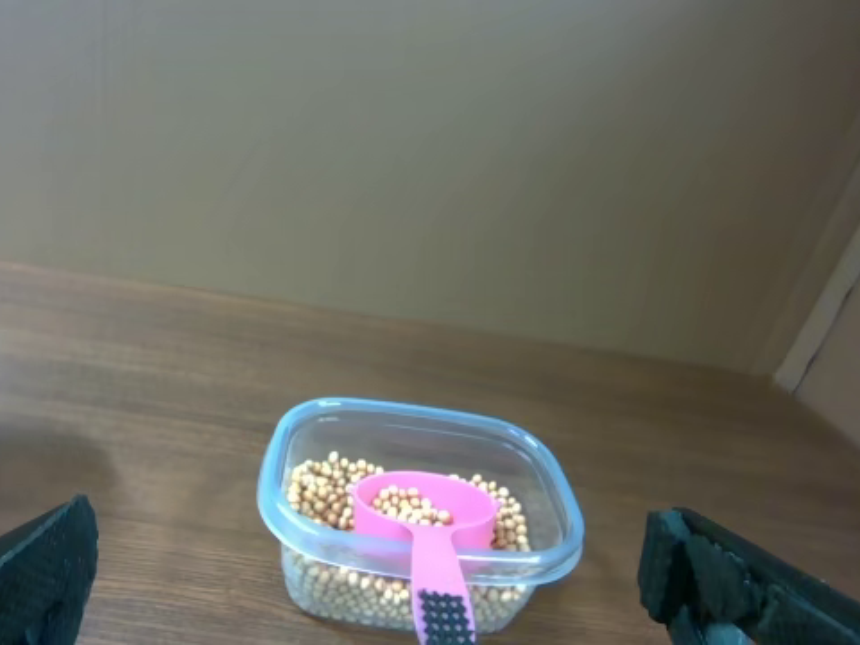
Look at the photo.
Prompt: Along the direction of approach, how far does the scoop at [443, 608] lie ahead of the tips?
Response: About 72 millimetres

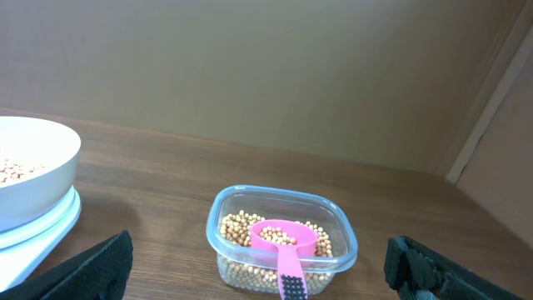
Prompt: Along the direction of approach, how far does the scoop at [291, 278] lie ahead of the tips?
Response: About 77 millimetres

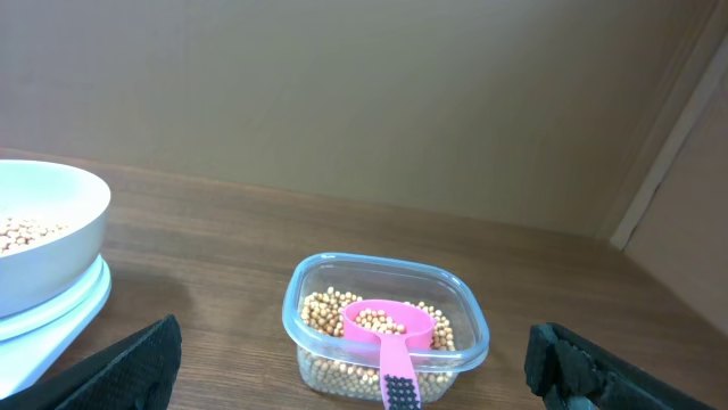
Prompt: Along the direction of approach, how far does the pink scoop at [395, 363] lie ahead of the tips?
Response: About 93 millimetres

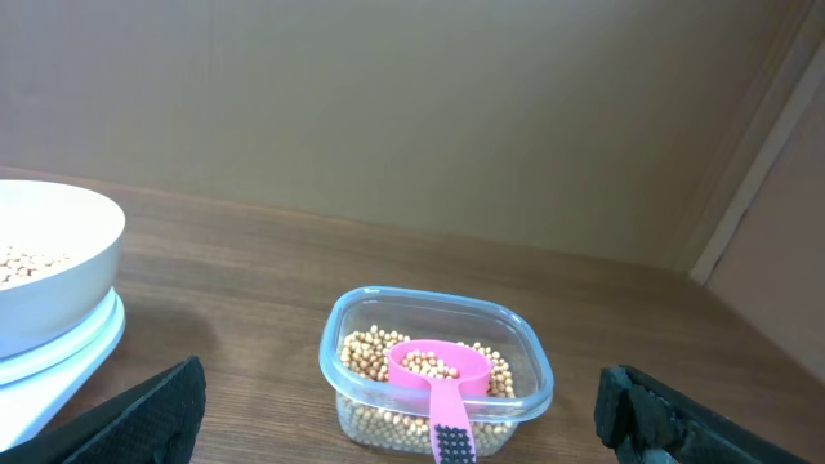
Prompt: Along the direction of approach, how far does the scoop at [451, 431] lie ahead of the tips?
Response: About 77 millimetres

